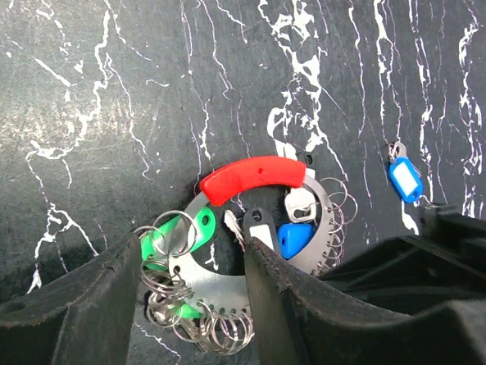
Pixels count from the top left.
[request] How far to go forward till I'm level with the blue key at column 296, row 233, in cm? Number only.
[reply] 4.7
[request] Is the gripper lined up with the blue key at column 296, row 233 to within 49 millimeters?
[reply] nope
